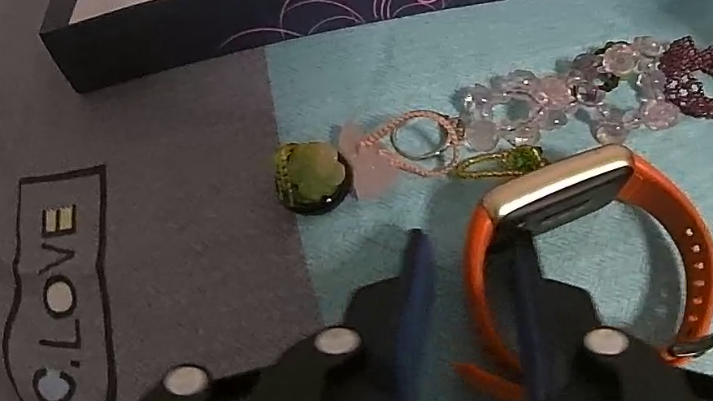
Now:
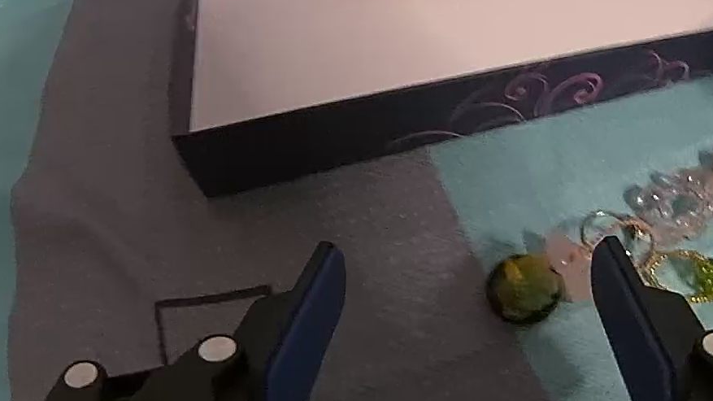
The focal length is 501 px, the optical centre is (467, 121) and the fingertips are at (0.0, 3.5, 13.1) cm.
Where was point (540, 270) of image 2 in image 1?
[323, 158]
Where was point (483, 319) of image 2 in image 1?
[269, 205]
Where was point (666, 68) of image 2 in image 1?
out of view
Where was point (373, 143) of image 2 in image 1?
[211, 39]
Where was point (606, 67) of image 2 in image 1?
out of view
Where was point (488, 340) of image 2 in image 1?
[268, 225]
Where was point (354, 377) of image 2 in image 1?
[146, 248]
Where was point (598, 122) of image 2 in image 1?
[445, 25]
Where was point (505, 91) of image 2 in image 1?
out of view
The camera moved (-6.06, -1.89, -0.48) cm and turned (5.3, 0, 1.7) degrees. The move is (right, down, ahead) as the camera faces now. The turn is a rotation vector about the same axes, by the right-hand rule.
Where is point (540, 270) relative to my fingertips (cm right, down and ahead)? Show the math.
Same point in image 1: (323, 158)
Lens distortion: small
Without the rotation = (323, 158) rotated by (-5.3, 0, -1.7) degrees = (323, 209)
Disparity in x = 323 − 540 = -217 px
Pixels from centre = 323 − 467 = -144 px
Depth = (focal length × move right − pixels from centre × move ahead) ÷ disparity = (501 × (-6.06) − (-144) × (-0.48)) ÷ (-217) = (-3036.06 − 69.12) ÷ (-217) = -3105.18 ÷ (-217) = 14.3 cm
Right of the camera ≈ 2.2 cm
Down from the camera ≈ 4.4 cm
Offset = (right, down, depth) − fingertips = (2.2, 4.4, 14.3) − (0.0, 3.5, 13.1) = (2.2, 0.9, 1.2) cm
Between the fingers? maybe
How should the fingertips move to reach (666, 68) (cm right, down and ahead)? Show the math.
Same point in image 1: out of view, so can't triangulate
Depth ≈ 19.6 cm
Right of the camera ≈ 8.3 cm
Down from the camera ≈ -2.2 cm
Offset = (right, down, depth) − fingertips = (8.3, -2.2, 19.6) − (0.0, 3.5, 13.1) = (8.3, -5.7, 6.5) cm
Between the fingers? no
